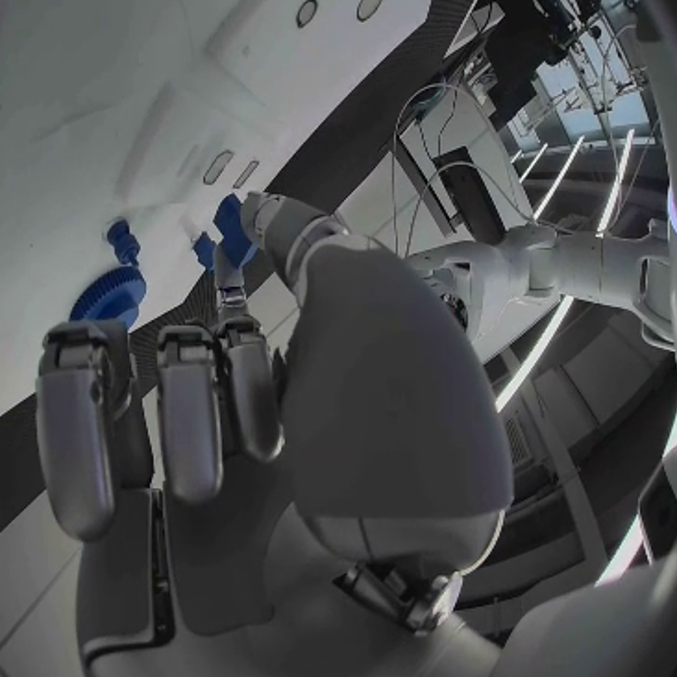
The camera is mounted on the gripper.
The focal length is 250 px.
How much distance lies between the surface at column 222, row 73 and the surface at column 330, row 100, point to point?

12.4 centimetres

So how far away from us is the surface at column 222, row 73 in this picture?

7.3 centimetres

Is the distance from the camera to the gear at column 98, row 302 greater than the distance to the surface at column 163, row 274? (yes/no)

no

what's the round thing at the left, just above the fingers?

A blue toothed gear.

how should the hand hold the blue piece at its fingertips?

Gentle, steady pinch on its sides.

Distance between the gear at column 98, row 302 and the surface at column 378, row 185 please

134.0 centimetres

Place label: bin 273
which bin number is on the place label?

The label says bin 273.

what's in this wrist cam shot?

A grey robot hand holds a small blue part between its fingertips beside a white surface with other blue parts on it, with another robot arm and strip lights in the background.

